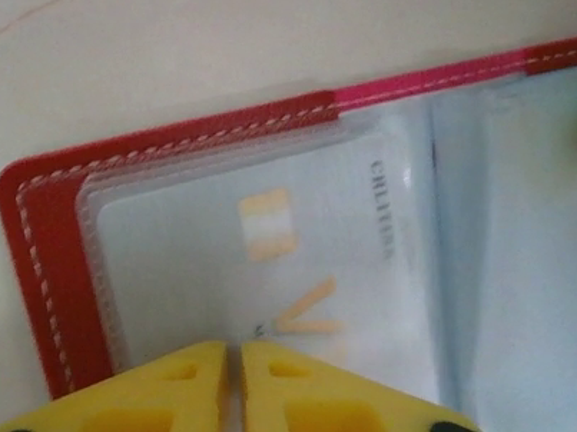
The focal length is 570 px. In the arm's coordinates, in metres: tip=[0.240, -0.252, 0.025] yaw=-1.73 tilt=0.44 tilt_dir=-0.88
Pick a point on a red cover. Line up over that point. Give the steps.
Red cover: at (39, 188)
Going straight down, the gripper lands at: (217, 347)
Error right in the picture ≈ -0.029 m
Error up in the picture ≈ 0.031 m
Picture right, in the arm's axes = (cos(yaw), sin(yaw)) = (cos(-1.73), sin(-1.73)) = (-0.159, -0.987)
Picture up, in the arm's axes = (-sin(yaw), cos(yaw)) = (0.987, -0.159)
Move = error right × picture right + error up × picture up = -0.029 × (-0.159, -0.987) + 0.031 × (0.987, -0.159) = (0.035, 0.024) m
Goal = tip + move = (0.240, -0.252) + (0.035, 0.024) = (0.275, -0.228) m
Distance to move = √(0.035² + 0.024²) = 0.042 m
Already lined up (within 0.02 m)? 0.042 ≥ 0.02, so no
